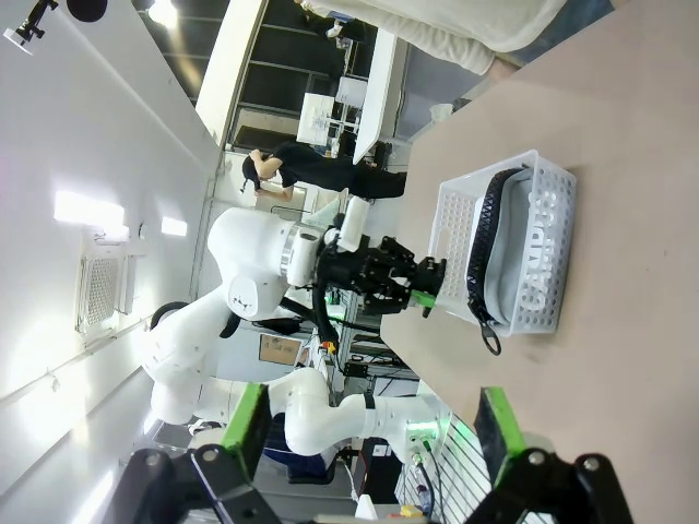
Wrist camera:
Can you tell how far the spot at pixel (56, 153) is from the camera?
Roughly 166.5 centimetres.
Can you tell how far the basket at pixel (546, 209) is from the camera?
Roughly 41.1 centimetres.
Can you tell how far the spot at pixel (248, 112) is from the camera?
Roughly 555.1 centimetres.
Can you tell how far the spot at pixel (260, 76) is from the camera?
Roughly 543.9 centimetres.
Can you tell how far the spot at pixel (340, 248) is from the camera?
Roughly 53.8 centimetres.
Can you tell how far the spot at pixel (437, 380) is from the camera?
Roughly 72.5 centimetres.
